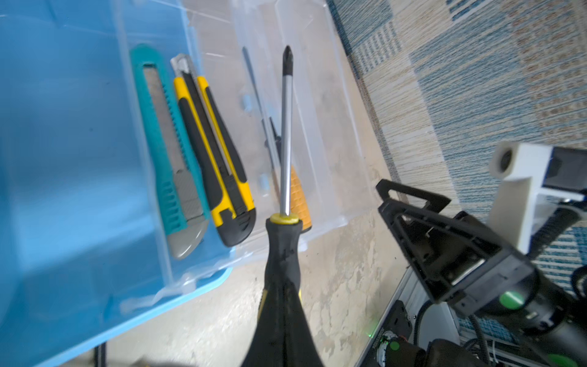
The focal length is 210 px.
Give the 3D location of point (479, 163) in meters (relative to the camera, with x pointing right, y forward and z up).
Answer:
(0.417, 0.432, 0.027)

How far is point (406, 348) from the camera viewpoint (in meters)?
0.346

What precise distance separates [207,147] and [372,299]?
1.350 feet

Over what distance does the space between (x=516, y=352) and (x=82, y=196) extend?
90.8 centimetres

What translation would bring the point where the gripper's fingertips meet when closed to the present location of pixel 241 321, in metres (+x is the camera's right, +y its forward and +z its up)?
(-0.049, 0.160, -0.116)

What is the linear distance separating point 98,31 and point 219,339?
34.2cm

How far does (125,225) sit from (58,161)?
7.6 cm

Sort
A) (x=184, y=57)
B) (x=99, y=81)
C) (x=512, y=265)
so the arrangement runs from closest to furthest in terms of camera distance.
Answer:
(x=512, y=265)
(x=184, y=57)
(x=99, y=81)

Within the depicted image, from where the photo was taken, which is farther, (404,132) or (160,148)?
(404,132)

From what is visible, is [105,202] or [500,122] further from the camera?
[500,122]

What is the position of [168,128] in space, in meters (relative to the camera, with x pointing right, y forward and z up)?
(-0.091, 0.165, 0.036)

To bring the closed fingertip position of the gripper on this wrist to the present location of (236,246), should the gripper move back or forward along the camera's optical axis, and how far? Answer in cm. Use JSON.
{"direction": "forward", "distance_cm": 8.2}

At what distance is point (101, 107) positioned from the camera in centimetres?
20.8

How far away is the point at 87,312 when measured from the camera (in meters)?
0.175

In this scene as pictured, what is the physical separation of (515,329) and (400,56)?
485mm

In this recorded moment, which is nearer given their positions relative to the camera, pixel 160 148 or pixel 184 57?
pixel 160 148

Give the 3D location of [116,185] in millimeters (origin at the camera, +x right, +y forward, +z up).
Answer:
(-164, 204, -8)

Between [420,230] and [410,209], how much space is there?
0.036 m

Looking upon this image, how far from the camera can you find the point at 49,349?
12.4 centimetres

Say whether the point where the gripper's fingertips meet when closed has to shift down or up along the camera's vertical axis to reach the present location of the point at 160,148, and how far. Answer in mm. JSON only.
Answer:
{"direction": "up", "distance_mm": 71}

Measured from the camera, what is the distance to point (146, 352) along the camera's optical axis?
19.9 centimetres

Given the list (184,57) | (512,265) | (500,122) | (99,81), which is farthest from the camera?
(500,122)

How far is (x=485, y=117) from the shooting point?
402 millimetres

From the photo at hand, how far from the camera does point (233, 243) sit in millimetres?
172

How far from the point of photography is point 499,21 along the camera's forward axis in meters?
0.349

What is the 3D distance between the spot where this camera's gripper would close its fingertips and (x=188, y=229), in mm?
95

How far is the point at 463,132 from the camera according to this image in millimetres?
434
